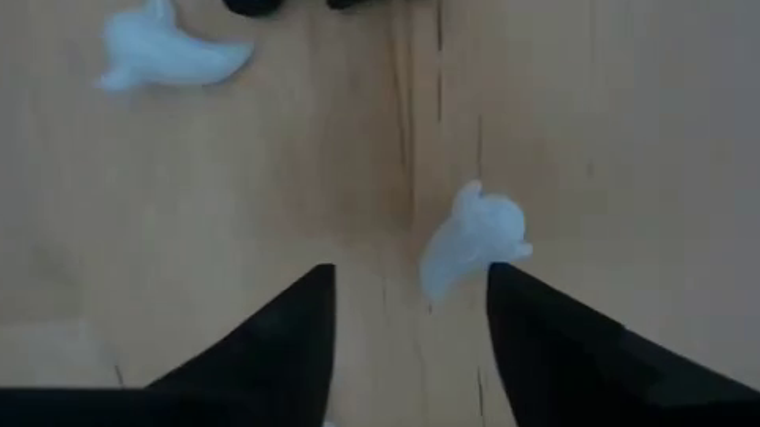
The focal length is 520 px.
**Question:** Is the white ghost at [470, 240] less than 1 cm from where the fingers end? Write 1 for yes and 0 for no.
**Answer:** 0

